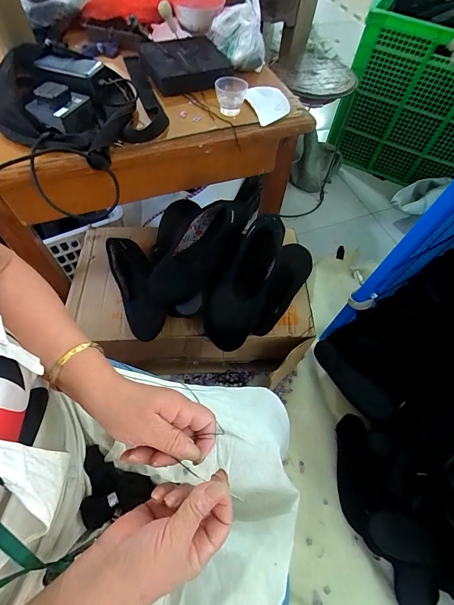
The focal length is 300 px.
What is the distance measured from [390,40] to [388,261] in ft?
3.01

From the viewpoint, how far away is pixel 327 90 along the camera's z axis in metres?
0.91

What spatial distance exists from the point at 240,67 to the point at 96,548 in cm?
77.7

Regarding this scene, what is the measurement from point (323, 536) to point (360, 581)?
0.11 metres

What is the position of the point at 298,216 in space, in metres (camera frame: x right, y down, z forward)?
(0.285, -0.345, 1.189)

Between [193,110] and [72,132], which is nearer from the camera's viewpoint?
[72,132]

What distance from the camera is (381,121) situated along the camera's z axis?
3.971 ft

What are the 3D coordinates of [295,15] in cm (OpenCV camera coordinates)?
(23.2, -96.6, 100.1)

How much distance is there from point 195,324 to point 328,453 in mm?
507

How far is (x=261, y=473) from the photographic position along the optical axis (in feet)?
1.33

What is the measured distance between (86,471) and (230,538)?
0.20 metres

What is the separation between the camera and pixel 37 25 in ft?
2.07

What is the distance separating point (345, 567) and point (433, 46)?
1578mm

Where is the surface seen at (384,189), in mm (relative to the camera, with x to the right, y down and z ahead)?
(730, -523, 1379)

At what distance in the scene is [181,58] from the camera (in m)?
0.55

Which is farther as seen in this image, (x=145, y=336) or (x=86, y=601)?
(x=145, y=336)

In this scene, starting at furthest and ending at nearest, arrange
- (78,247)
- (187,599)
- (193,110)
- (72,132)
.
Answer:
(78,247) > (193,110) > (72,132) > (187,599)

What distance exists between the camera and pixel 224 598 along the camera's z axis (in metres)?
0.32

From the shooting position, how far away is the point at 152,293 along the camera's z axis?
0.59 metres

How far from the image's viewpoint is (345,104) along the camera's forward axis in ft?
3.87

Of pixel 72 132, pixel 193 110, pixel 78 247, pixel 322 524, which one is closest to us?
pixel 72 132

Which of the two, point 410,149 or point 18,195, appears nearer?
point 18,195

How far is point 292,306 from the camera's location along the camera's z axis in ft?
2.20
